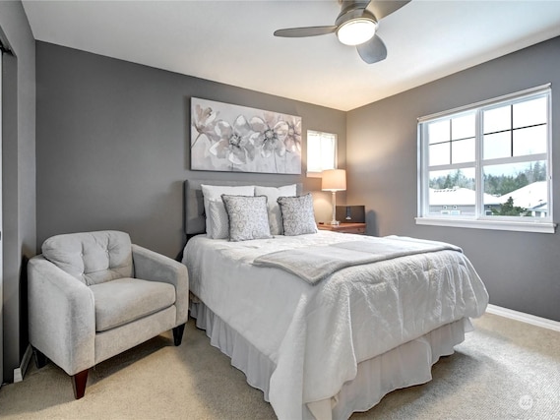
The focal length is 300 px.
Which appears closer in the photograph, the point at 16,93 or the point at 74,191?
the point at 16,93

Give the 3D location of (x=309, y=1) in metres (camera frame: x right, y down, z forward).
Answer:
(0.20, -1.43, 2.03)

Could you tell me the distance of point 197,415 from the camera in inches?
60.7

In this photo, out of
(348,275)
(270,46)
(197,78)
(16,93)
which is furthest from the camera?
(197,78)

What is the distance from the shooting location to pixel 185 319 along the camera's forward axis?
7.46ft

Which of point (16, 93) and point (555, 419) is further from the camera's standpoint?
point (16, 93)

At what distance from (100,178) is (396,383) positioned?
291cm

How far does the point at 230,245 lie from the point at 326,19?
1.93 metres

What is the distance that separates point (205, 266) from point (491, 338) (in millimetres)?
2413

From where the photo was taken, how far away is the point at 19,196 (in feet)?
6.18

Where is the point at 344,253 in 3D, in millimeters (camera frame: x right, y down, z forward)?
(403, 269, 1839)

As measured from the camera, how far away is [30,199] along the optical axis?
89.1 inches

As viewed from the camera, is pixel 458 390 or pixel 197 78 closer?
pixel 458 390

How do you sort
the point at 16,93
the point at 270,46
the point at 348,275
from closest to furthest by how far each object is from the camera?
the point at 348,275, the point at 16,93, the point at 270,46

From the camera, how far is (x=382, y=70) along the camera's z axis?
3.18 metres

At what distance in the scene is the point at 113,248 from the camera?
2.47 metres

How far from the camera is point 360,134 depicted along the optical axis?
4398 mm

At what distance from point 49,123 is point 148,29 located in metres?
1.19

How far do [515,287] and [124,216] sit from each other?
12.6 ft

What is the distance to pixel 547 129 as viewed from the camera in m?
2.69

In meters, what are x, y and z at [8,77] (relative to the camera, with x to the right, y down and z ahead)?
(-1.69, -0.83, 1.82)

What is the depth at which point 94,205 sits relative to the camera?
276cm

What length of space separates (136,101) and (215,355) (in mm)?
2497
